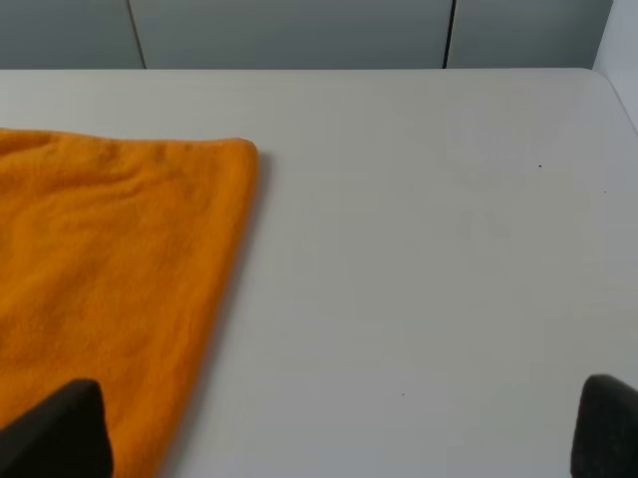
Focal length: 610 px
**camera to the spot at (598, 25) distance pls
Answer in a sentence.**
The spot at (598, 25) lies at roughly 702 millimeters from the camera.

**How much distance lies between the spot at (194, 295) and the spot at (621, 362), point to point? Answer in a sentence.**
The distance from the spot at (194, 295) to the spot at (621, 362) is 297 millimeters.

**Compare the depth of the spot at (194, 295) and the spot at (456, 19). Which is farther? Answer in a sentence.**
Of the spot at (194, 295) and the spot at (456, 19), the one with the larger depth is the spot at (456, 19).

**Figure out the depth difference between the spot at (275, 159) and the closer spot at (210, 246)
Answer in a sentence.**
From the camera, the spot at (275, 159) is more distant than the spot at (210, 246) by 77 millimeters.

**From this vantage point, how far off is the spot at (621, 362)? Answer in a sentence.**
The spot at (621, 362) has a depth from the camera of 410 millimeters.

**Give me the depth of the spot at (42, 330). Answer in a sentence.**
In camera coordinates, the spot at (42, 330) has a depth of 425 millimeters.

